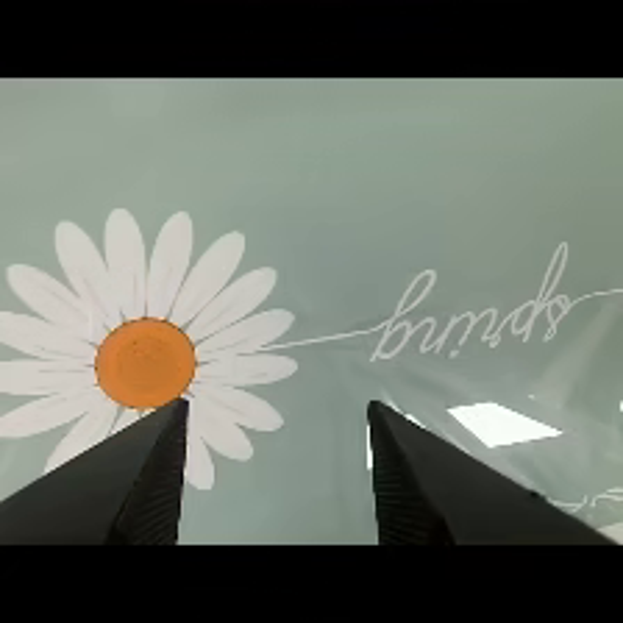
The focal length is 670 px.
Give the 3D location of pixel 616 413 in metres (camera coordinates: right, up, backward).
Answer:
(0.161, -0.045, -0.329)

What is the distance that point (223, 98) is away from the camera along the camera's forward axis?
0.235 meters

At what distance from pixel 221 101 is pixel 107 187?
50mm

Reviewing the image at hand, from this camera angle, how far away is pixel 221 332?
26.1 cm

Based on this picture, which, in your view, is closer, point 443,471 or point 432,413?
point 443,471

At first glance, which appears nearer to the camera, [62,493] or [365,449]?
[62,493]

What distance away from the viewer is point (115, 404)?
25.8cm

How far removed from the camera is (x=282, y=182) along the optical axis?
9.83 inches

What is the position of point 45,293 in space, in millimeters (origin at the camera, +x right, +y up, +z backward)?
(-87, 10, -238)

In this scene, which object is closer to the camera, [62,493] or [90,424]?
[62,493]

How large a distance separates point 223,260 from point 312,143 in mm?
55

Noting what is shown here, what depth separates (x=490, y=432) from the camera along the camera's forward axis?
31.1cm

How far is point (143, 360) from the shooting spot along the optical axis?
0.838 ft

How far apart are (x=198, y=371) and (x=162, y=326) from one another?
24 millimetres

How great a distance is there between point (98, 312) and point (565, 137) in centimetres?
20.0

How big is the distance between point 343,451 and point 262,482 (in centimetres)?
3.8

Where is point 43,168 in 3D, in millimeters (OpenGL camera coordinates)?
(-84, 52, -226)

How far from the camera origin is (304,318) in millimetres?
269

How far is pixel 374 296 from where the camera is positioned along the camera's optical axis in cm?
27.4

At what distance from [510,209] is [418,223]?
42 millimetres

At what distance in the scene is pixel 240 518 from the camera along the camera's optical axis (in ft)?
0.948
